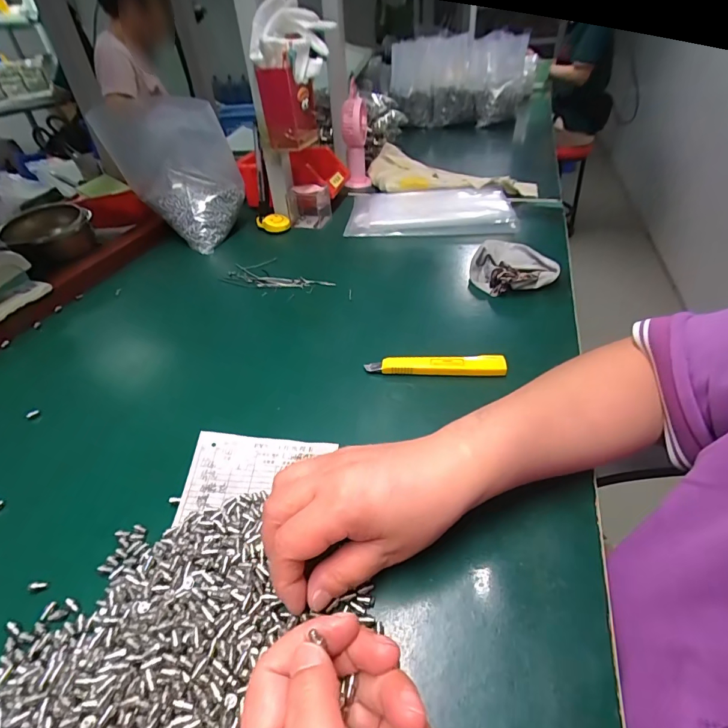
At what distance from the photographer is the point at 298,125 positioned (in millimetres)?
586

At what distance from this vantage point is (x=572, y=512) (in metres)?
0.27

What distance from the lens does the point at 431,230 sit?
0.62 metres

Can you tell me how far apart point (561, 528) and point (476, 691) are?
10.9 cm

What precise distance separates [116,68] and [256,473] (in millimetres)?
1494

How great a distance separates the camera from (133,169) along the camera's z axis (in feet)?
2.06

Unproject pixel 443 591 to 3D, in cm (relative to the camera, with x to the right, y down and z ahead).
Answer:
(4.7, 13.5, 24.3)

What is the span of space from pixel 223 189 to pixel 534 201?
51.4 centimetres

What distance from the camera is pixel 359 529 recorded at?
216mm

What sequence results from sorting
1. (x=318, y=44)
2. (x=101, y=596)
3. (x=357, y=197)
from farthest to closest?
(x=357, y=197)
(x=318, y=44)
(x=101, y=596)

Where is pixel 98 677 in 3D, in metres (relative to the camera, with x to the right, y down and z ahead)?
(-0.133, 0.157, 0.206)

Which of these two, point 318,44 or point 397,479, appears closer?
point 397,479

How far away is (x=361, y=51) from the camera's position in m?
1.73

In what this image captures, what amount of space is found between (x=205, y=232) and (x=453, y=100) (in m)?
1.04

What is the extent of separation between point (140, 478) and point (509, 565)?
0.29m

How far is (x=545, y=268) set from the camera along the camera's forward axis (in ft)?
1.63

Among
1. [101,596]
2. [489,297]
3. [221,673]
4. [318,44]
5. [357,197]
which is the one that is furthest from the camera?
[357,197]

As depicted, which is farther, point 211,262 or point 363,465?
point 211,262

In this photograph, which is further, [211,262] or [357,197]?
[357,197]

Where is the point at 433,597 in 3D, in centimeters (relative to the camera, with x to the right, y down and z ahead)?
(4.1, 13.7, 24.1)

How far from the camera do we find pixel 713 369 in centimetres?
25.2

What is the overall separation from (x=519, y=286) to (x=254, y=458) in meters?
0.35

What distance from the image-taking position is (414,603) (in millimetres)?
239
